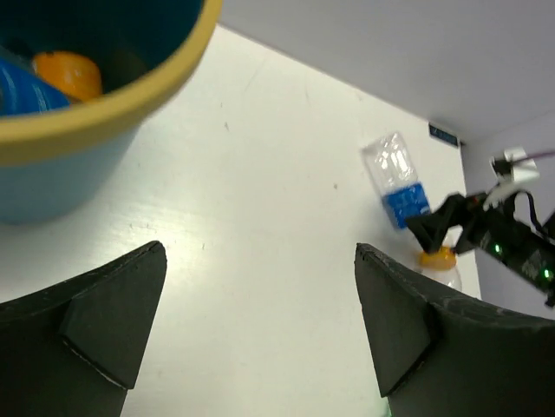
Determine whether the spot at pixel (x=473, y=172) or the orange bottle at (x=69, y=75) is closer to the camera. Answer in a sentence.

It's the orange bottle at (x=69, y=75).

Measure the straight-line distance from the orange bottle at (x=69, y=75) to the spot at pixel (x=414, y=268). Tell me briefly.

About 0.593 m apart.

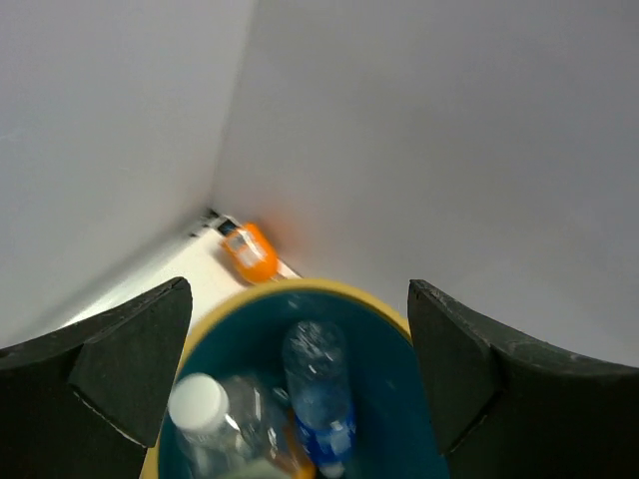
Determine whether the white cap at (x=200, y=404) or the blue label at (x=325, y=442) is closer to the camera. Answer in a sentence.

It's the white cap.

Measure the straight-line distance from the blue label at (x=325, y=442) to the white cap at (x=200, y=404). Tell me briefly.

About 0.167 m apart.

